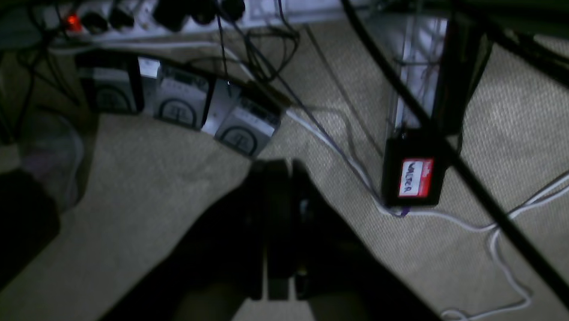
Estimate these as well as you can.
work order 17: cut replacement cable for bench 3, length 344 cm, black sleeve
which is deeper the spot at column 402, row 172 or the spot at column 431, row 289
=> the spot at column 431, row 289
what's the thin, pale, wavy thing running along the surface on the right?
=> it's a white cable.
I want the depth gap: how far behind the point at column 143, row 15 is the spot at column 410, row 171? (in cm) No need to be exact.
=> roughly 10 cm
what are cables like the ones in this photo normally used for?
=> carrying power or signals
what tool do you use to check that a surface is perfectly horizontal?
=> a spirit level
Relative to the camera, is the point at column 414, row 170 nearer than the spot at column 325, row 183?
=> yes
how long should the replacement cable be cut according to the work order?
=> it should be cut to 344 cm.
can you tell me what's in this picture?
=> it's a dim view of a greyish surface with a row of dark boxy modules, a black block with a red and white label, metal rails and lots of loose cables, with a dark blurry shape in front.
